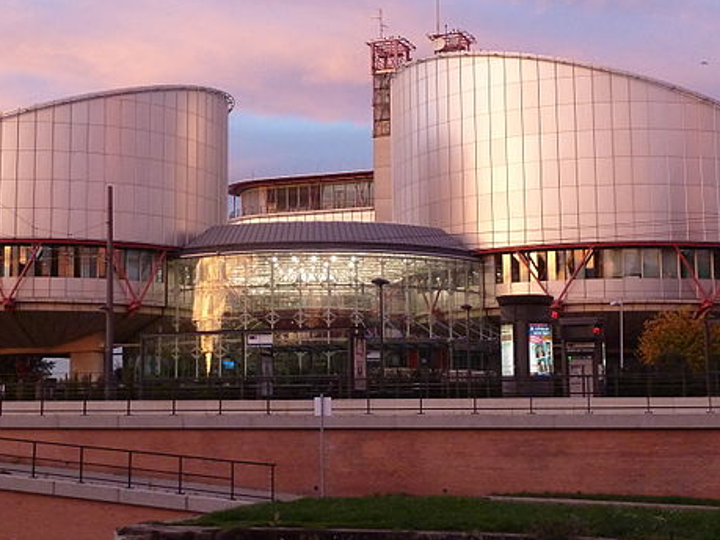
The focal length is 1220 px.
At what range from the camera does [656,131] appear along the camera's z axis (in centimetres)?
7813

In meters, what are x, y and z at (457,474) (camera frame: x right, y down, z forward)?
(2.53, 5.33, 32.03)

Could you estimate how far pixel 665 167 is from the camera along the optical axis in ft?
255

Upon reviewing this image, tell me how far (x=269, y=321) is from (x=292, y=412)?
122 feet

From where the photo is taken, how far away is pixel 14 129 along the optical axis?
2936 inches

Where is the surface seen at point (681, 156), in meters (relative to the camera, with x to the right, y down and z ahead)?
(20.43, -7.24, 78.34)

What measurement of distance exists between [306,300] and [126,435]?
37.7 meters

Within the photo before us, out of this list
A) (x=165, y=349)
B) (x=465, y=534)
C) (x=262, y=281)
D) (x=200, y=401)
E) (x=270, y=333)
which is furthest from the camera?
(x=262, y=281)

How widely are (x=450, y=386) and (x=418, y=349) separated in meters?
14.2

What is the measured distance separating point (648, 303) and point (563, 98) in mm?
14171

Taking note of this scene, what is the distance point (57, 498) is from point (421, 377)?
18011 mm

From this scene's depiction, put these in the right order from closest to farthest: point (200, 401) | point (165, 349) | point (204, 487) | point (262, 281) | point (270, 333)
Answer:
point (204, 487), point (200, 401), point (270, 333), point (165, 349), point (262, 281)

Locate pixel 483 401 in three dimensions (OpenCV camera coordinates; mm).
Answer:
(3629, 3841, 36073)

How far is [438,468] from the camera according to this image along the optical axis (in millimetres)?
32179

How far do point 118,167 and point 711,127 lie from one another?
38042mm

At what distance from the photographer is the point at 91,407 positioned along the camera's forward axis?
39.1m

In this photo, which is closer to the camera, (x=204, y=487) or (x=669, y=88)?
(x=204, y=487)

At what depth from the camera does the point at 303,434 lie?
1312 inches

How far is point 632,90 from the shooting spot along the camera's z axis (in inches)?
3084

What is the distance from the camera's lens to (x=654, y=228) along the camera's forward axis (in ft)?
253

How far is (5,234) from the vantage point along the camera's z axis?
73.5m

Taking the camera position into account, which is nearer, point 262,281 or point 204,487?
point 204,487

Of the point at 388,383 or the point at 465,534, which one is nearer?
the point at 465,534
